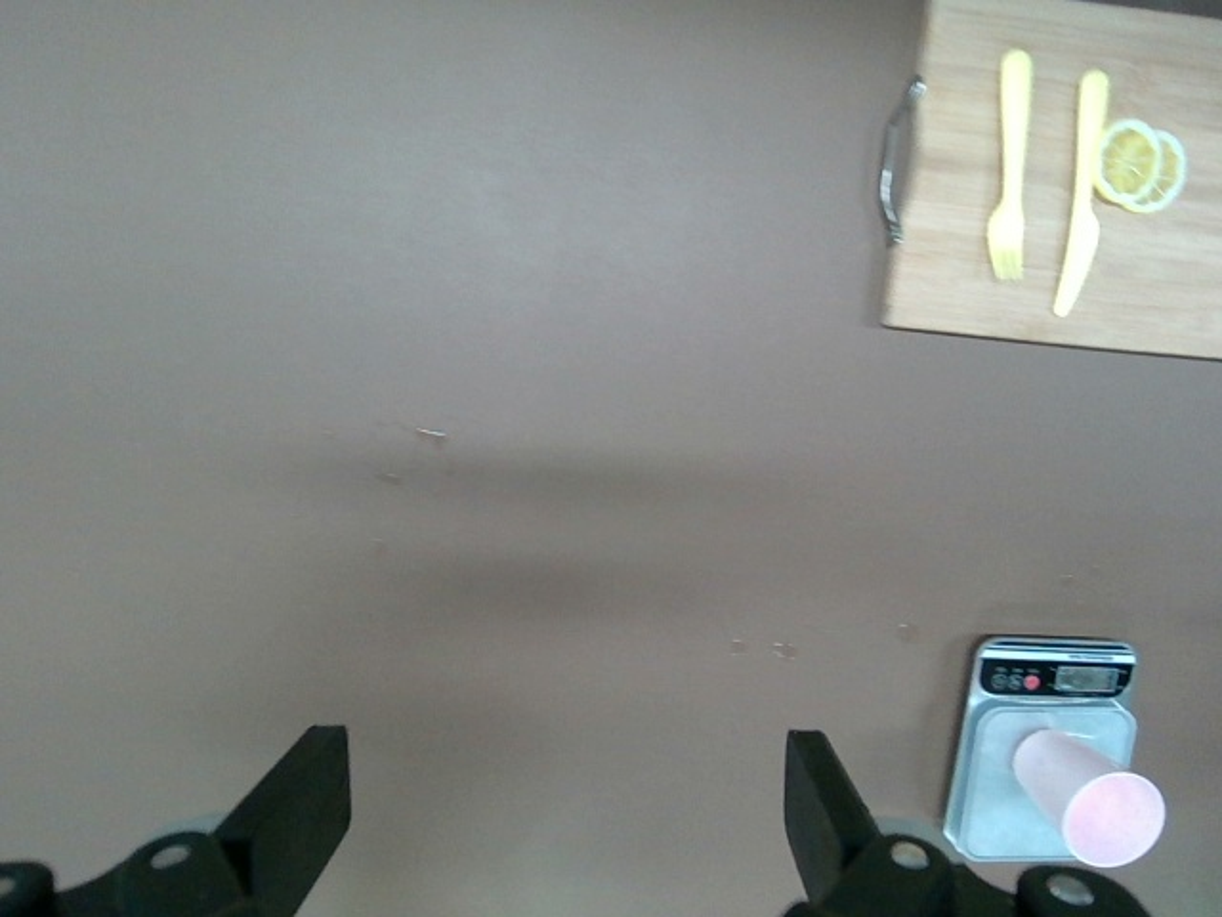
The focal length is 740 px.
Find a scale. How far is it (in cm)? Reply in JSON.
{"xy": [1033, 682], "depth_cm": 62.3}
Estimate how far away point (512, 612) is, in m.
0.588
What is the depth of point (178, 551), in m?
0.553
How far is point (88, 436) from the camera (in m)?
0.531
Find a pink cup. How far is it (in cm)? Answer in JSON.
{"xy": [1110, 812], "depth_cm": 52.5}
